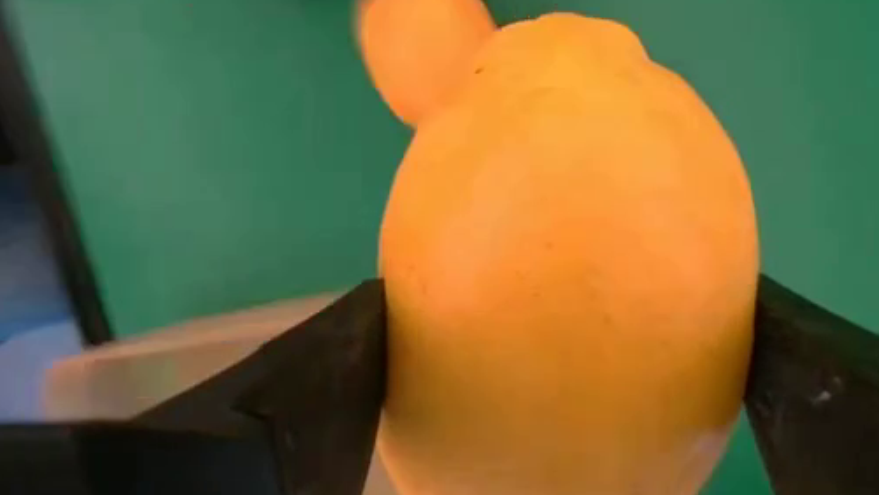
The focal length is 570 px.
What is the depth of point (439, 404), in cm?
8.7
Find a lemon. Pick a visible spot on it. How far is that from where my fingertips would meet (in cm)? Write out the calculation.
Where the fingertips would meet: pixel (556, 306), depth ≈ 10.9 cm
Lemon: pixel (567, 258), depth ≈ 8.2 cm
Ahead = object depth − fingertip depth = 8.2 − 10.9 = -2.7 cm
Right of the fingertips ≈ -0.1 cm
Down from the fingertips ≈ -1.1 cm
Total distance = √(ahead² + right² + down²) = √((-2.7)² + (-0.1)² + (-1.1)²) = 2.9 cm
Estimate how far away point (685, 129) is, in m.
0.090
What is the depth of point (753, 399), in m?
0.093
